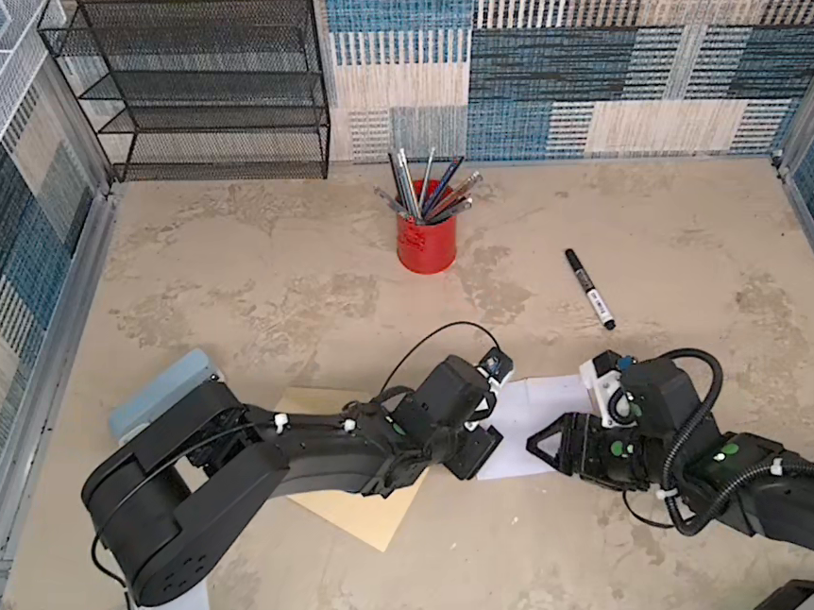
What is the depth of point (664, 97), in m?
1.181
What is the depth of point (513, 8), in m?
1.041
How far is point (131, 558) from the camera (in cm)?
46.5
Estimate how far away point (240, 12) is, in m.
1.038
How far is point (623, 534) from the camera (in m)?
0.849
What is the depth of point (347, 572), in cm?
82.7
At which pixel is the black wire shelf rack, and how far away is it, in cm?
(178, 72), 110.5 cm
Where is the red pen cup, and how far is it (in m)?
(425, 245), 1.036 m
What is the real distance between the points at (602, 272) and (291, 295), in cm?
47.1
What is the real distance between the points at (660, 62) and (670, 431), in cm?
65.2
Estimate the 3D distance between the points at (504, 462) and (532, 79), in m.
0.597
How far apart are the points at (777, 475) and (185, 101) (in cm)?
97.1
